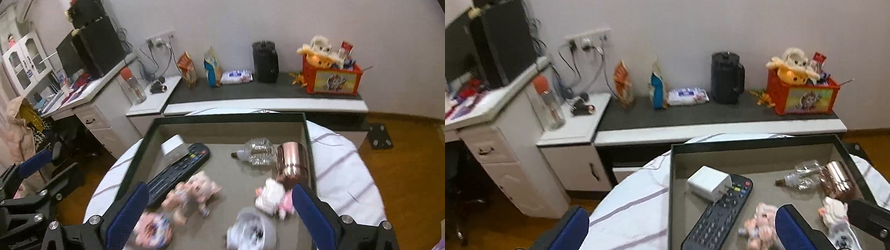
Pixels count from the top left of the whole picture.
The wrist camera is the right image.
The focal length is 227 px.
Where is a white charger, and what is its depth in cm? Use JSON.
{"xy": [708, 183], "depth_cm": 29.8}
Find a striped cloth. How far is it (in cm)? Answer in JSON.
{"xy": [619, 230], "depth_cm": 28.8}
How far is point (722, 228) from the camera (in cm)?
26.0
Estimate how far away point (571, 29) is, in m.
0.930
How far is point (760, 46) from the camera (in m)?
1.000
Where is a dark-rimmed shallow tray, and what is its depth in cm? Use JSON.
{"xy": [755, 144], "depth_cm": 33.0}
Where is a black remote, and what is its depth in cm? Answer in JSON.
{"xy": [717, 219], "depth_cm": 27.2}
